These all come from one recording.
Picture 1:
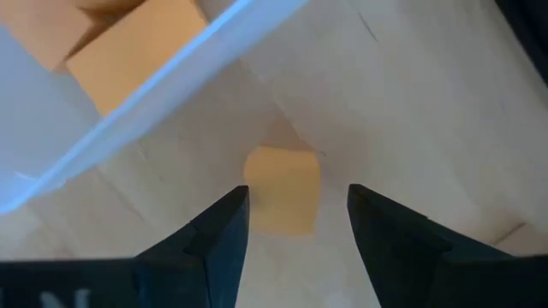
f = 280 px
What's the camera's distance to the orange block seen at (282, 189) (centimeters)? The depth of the orange block seen at (282, 189) is 12.3 cm.
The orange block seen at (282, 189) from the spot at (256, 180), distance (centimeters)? Going straight from the orange block seen at (282, 189) to the spot at (256, 180) covers 1.2 cm.
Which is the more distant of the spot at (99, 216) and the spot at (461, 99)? Depth comparison of the spot at (99, 216) and the spot at (461, 99): the farther is the spot at (99, 216).
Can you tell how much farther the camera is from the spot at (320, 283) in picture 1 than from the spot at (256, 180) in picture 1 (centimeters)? Along the optical axis, the spot at (320, 283) in picture 1 is offset behind the spot at (256, 180) in picture 1 by 3.1 cm.
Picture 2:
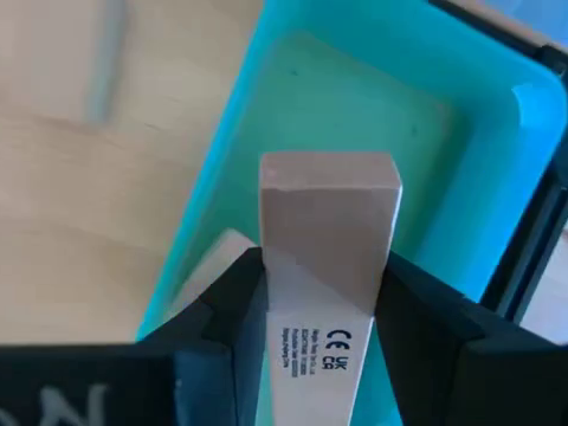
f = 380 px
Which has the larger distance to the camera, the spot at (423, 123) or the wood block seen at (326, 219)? Of the spot at (423, 123) and the wood block seen at (326, 219), the more remote from the camera is the spot at (423, 123).
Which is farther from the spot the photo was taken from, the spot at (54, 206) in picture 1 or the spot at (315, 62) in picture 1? Looking at the spot at (54, 206) in picture 1 and the spot at (315, 62) in picture 1, the one further back is the spot at (54, 206) in picture 1.
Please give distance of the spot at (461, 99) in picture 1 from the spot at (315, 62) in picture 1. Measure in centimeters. As the crow flies, the spot at (461, 99) in picture 1 to the spot at (315, 62) in picture 1 is 6.9 cm.
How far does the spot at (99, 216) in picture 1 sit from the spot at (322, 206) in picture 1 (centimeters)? A string stretched from the spot at (322, 206) in picture 1 to the spot at (99, 216) in picture 1 would measure 12.4 cm.
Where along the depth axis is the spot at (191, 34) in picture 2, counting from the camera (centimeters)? The distance between the lens and the spot at (191, 34) in picture 2 is 18.7 cm.
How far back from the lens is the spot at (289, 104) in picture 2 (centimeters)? The distance between the lens and the spot at (289, 104) in picture 2 is 20.0 cm.
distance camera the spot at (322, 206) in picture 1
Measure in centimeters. Along the camera's viewing axis, the spot at (322, 206) in picture 1 is 14.4 cm out.
